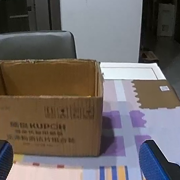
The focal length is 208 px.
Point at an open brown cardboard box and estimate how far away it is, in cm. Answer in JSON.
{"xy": [41, 114], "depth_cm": 34.5}
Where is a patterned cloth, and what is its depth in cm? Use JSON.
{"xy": [123, 177], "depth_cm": 35.6}
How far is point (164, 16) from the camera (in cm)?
319.5
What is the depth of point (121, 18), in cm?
142.7
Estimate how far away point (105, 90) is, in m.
0.62
